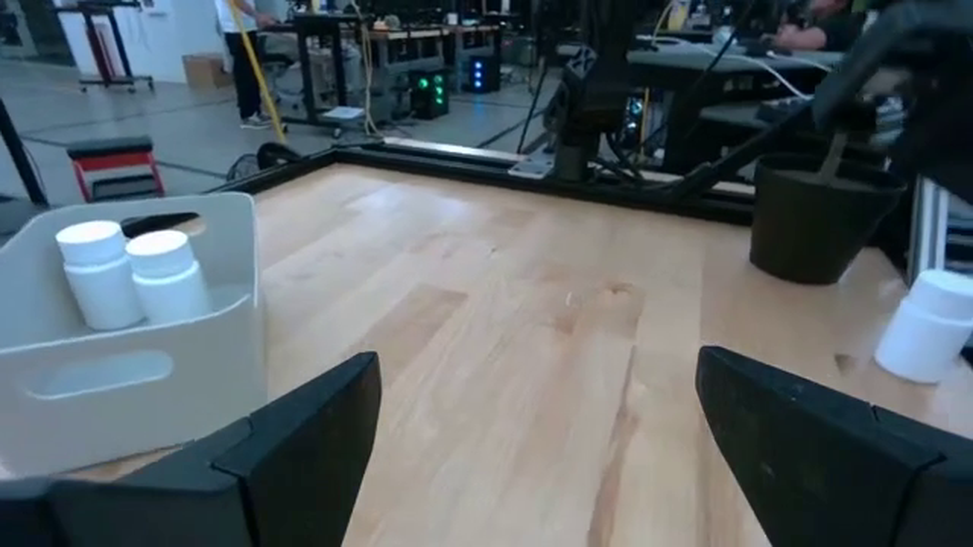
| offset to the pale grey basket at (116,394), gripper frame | Left 19.4 cm; down 7.9 cm; forward 10.8 cm |
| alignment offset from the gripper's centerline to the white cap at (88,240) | Left 28.1 cm; down 3.2 cm |
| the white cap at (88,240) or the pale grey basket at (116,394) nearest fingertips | The pale grey basket |
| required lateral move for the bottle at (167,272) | Left |
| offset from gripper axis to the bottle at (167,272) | Left 23.2 cm; down 5.4 cm |
